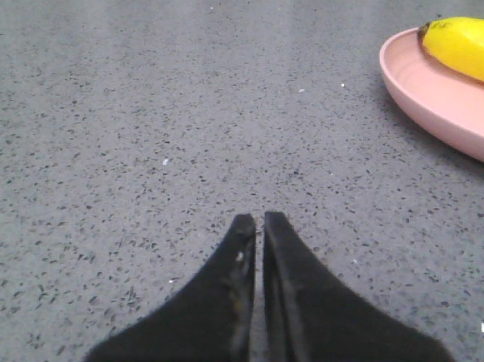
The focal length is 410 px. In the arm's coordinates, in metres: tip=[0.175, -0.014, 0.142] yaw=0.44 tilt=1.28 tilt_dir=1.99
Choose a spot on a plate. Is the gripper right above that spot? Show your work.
Plate: pixel (441, 103)
Where the gripper would land: (247, 336)
Offset right in the picture ≈ 0.127 m
Offset up in the picture ≈ 0.164 m
Picture right, in the arm's axes = (cos(yaw), sin(yaw)) = (cos(0.44), sin(0.44)) = (0.905, 0.426)
Picture up, in the arm's axes = (-sin(yaw), cos(yaw)) = (-0.426, 0.905)
Move = offset right × picture right + offset up × picture up = 0.127 × (0.905, 0.426) + 0.164 × (-0.426, 0.905) = (0.045, 0.203) m
Goal = tip + move = (0.175, -0.014) + (0.045, 0.203) = (0.220, 0.189) m
Length of the move = √(0.045² + 0.203²) = 0.208 m
Lined up (within 0.02 m)? 0.208 ≥ 0.02, so no
